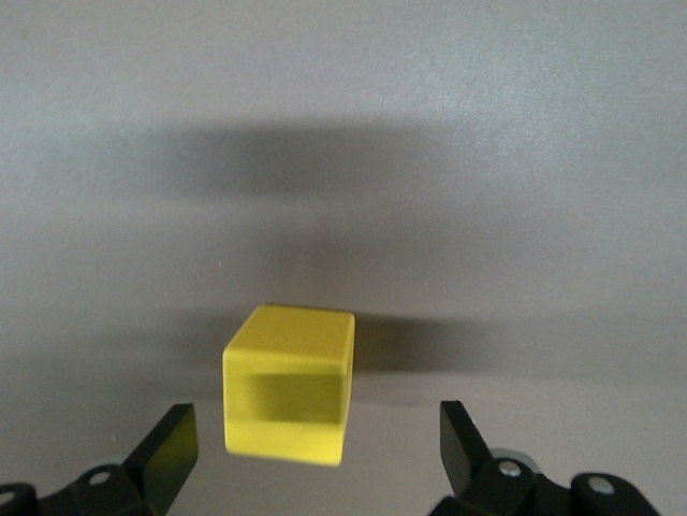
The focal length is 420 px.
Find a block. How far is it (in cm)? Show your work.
Pixel: (290, 396)
Edge pixels: (278, 458), (294, 307)
Size in the image = sqrt((294 - 278)^2 + (458 - 307)^2) = 152 px
Real size: about 6.9 cm
Distance = focal length * real size / size in the image = 420 * 6.9 / 152 = 19.1 cm
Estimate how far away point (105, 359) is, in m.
0.230
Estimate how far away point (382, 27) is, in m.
0.173
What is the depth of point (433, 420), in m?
0.220
